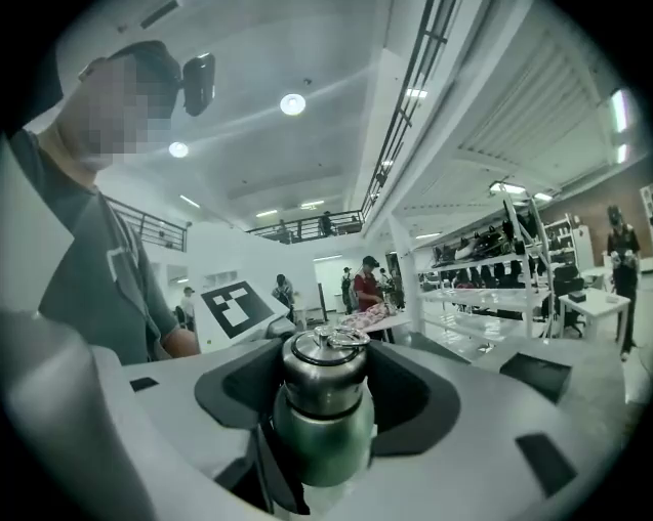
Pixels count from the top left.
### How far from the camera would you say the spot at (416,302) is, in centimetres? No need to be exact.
roughly 260 cm

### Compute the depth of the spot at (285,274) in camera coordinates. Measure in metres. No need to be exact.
roughly 3.83 m

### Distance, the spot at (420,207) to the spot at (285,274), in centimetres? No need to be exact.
roughly 376 cm

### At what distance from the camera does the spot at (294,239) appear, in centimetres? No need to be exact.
roughly 593 cm

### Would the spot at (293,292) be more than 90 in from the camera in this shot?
yes

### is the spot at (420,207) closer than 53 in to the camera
no

